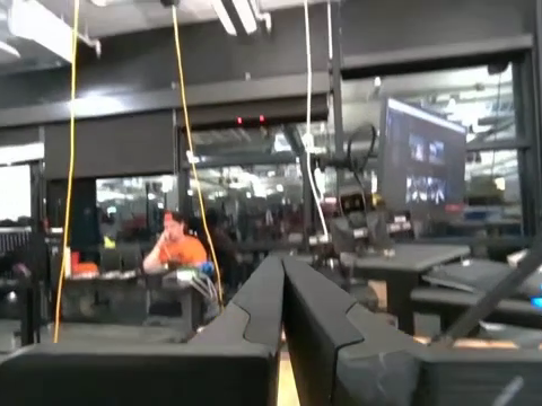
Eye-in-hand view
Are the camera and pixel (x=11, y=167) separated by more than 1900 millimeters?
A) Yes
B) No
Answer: A)
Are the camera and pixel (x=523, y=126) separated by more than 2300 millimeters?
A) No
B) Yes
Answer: B)
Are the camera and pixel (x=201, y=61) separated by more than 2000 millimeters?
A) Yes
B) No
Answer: A)
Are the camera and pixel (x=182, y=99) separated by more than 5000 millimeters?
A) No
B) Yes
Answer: A)
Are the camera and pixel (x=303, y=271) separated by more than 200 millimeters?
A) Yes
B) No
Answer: B)
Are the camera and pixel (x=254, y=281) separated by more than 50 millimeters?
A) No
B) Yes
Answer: B)
